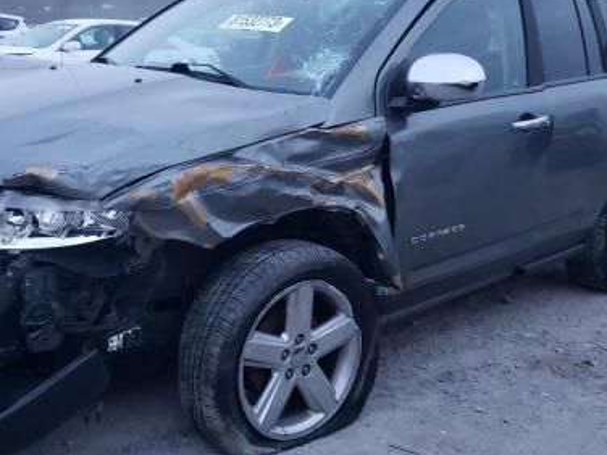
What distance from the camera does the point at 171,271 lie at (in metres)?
2.83

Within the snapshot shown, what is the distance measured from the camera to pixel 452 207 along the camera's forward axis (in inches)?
144

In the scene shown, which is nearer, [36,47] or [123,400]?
[123,400]

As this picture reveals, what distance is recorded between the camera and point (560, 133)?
13.9ft

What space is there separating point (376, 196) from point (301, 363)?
2.23 ft

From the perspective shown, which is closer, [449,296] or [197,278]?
[197,278]

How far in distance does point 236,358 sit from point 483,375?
5.11 ft

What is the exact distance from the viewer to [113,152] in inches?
104

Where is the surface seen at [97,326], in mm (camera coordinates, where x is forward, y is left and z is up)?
(2654, 638, -308)

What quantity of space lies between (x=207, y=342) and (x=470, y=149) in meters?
1.49

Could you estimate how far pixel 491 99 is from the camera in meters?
3.87

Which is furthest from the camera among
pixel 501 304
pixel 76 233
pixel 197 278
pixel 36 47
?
pixel 36 47

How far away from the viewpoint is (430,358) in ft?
13.6

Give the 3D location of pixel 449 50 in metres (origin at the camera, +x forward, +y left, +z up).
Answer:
(3.69, -0.61, 0.75)

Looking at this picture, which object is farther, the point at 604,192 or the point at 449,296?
the point at 604,192

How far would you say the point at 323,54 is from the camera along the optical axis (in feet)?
11.3

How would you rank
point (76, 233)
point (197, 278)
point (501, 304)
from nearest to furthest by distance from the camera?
point (76, 233)
point (197, 278)
point (501, 304)

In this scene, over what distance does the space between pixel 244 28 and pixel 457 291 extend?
151 centimetres

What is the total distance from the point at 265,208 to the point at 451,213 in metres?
1.07

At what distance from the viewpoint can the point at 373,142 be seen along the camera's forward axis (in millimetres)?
3238

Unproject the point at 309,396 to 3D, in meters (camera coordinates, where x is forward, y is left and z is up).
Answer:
(3.22, -0.02, -0.62)

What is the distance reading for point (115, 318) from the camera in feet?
8.84

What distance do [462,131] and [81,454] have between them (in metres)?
1.97
